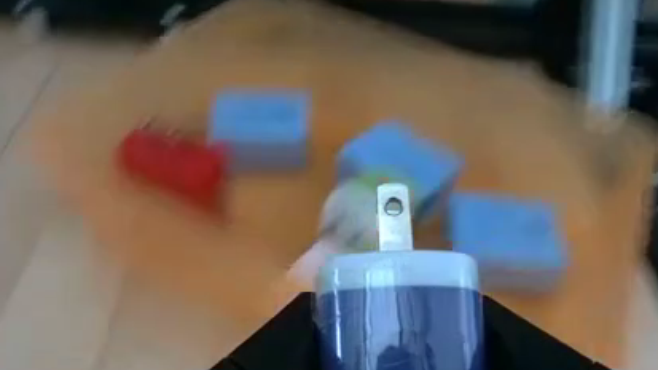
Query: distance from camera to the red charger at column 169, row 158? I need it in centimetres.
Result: 22.9
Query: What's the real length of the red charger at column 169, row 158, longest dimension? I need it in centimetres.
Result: 4.8
